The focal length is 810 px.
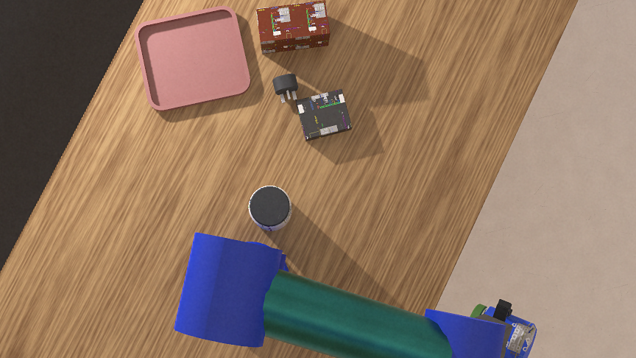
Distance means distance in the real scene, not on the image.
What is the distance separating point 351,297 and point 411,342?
0.10 m

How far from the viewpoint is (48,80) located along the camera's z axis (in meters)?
1.84

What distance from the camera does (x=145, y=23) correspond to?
1.48 m

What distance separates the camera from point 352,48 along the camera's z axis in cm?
150.3

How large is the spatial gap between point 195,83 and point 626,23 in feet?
5.20

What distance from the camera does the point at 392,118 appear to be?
4.893 feet

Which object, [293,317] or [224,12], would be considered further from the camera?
[224,12]

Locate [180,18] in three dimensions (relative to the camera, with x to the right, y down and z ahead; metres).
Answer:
(-0.252, -0.295, 1.485)

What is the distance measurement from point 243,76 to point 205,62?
0.08m

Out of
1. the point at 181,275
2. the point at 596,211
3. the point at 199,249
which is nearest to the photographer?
the point at 199,249

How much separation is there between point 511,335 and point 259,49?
0.67 meters

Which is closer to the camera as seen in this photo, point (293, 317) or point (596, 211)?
point (293, 317)

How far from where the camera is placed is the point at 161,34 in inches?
58.77

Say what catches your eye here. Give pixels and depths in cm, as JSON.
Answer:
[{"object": "tray", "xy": [192, 58], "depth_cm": 149.0}, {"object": "box", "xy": [323, 115], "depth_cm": 146.0}, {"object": "charger", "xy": [285, 86], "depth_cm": 144.7}]

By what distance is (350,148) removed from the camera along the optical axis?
1483 millimetres

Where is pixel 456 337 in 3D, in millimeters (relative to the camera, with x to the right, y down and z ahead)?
(176, 202, 1032)

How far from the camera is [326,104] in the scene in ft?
4.80

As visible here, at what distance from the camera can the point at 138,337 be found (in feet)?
4.71
